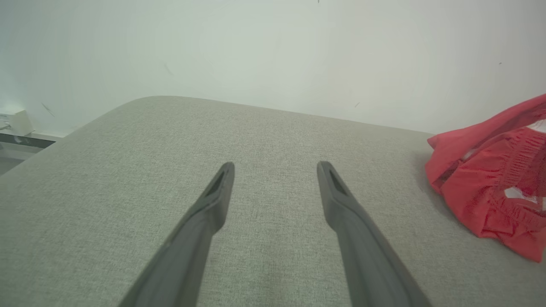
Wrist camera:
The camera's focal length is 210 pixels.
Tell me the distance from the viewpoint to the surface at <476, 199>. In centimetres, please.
~22.3 centimetres

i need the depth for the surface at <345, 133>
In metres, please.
~0.400 metres

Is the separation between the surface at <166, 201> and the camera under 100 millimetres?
No

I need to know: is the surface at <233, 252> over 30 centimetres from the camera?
No

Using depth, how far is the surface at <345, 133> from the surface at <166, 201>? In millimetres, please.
~327 millimetres

